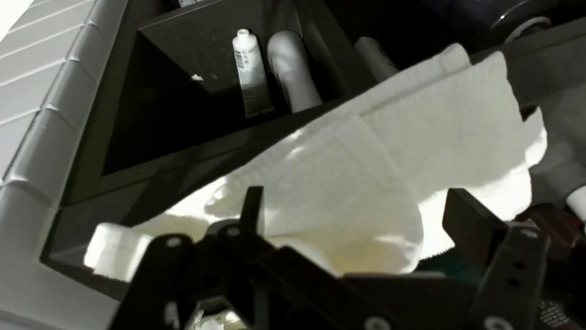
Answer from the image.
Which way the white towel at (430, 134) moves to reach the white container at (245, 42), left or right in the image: left.
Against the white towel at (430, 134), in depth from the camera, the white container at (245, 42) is farther.
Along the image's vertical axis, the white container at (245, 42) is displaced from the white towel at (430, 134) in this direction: up.
